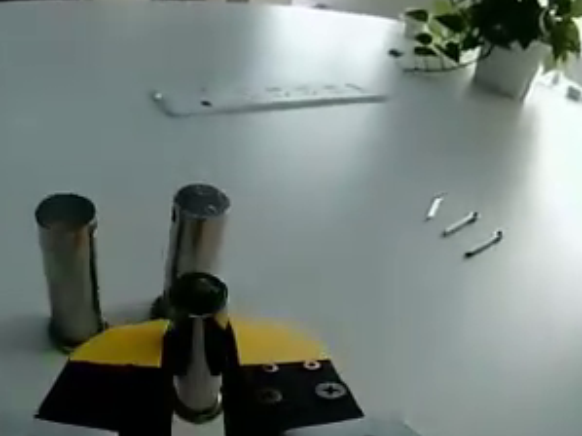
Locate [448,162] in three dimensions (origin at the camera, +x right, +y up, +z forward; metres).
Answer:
(0.157, 0.047, 0.385)

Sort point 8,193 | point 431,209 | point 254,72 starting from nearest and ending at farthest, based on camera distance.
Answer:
point 8,193 < point 431,209 < point 254,72

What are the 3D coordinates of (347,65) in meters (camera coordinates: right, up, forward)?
(0.093, 0.226, 0.597)

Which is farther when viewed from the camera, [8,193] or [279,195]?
[279,195]

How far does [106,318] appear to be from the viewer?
161 millimetres

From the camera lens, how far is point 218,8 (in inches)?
31.31

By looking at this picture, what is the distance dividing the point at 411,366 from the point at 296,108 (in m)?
0.290

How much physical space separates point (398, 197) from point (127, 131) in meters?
0.212

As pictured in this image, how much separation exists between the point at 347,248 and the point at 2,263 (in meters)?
0.187

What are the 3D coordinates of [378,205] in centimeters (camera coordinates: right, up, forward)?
(6.3, 0.7, 29.0)

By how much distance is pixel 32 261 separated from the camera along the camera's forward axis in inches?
6.64

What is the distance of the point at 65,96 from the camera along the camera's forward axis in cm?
31.3

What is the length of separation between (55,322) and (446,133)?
436mm

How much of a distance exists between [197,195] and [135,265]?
0.244 feet

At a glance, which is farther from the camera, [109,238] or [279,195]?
[279,195]

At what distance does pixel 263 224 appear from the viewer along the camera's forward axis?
0.794ft

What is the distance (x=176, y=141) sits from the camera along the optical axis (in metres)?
0.295

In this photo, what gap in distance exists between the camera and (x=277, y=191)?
275 millimetres

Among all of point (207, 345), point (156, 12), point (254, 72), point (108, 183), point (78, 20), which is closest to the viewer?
point (207, 345)

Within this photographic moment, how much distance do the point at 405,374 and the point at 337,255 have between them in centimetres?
8.3

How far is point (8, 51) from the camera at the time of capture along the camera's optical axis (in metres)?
0.373

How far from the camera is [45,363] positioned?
0.439 feet

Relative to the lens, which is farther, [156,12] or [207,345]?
[156,12]
